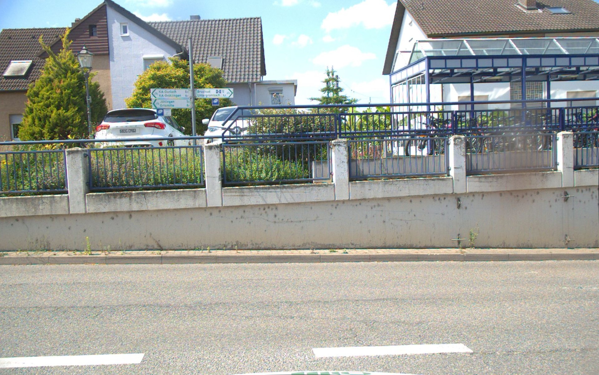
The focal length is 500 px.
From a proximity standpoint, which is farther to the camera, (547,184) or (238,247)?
(547,184)

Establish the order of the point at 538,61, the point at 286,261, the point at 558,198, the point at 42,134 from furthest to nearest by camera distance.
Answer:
the point at 42,134, the point at 538,61, the point at 558,198, the point at 286,261

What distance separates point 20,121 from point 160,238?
957 inches

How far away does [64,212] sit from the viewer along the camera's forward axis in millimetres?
9498

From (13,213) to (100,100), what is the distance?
18923mm

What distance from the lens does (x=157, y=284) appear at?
7510 millimetres

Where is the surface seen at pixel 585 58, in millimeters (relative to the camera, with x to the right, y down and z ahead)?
(7769, -3314, 13936)

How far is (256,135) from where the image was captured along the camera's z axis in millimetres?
10313

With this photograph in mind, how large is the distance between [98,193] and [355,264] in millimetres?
5031

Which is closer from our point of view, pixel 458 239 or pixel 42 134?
pixel 458 239

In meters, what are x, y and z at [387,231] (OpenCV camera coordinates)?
(1.72, 0.94, 10.51)

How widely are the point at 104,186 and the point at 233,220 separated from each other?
2.55 m

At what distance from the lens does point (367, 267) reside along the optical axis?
30.1 ft

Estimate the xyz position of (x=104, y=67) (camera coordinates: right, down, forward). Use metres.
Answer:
(-11.63, -6.46, 29.21)

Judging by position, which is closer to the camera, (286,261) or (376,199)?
(286,261)

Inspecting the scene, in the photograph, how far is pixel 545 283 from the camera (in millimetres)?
8062

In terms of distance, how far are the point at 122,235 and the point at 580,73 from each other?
45.7ft

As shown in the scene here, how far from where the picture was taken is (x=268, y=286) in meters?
7.55

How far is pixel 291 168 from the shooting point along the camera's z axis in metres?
10.3

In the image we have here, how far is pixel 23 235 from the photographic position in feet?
31.2

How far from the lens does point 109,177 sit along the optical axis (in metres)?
9.89

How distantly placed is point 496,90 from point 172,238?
25.4m

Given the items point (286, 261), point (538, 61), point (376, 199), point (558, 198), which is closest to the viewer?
point (286, 261)
